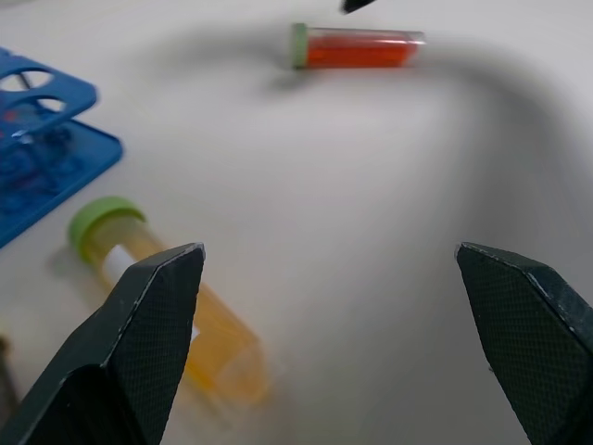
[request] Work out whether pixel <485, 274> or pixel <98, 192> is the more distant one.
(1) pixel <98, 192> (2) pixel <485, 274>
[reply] (1)
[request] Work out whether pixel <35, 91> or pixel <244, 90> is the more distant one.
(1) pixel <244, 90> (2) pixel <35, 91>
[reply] (1)
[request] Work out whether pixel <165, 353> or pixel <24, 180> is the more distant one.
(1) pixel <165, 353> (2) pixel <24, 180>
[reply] (2)
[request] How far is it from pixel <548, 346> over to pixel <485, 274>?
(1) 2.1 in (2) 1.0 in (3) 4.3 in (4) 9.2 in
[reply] (2)
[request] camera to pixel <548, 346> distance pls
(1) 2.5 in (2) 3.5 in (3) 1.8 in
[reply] (1)
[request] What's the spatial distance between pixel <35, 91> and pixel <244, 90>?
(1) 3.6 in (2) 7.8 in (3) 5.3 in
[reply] (3)
